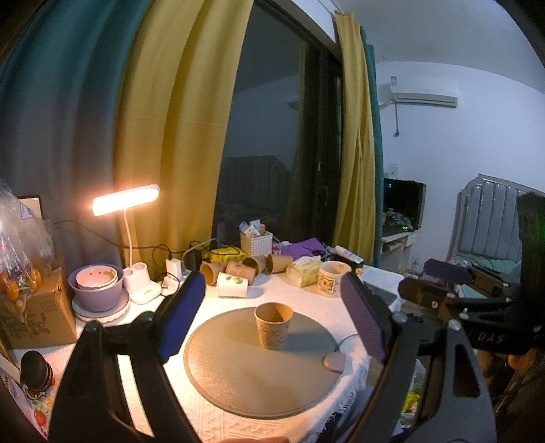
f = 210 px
Prompt: Tell me the distance between the round grey mat located at <238, 381> and the brown paper cup located at <273, 325>. In cm, please. No need to be exact. Write numbers in words.
Response: Twelve centimetres

Prompt: Estimate the distance between the camera and the brown paper cup located at <273, 325>. In cm, please. No need to be exact. Write numbers in words.
Response: Thirty-four centimetres

Prompt: depth check: the surface at <159, 97> beyond the round grey mat located at <238, 381>?
Response: Yes

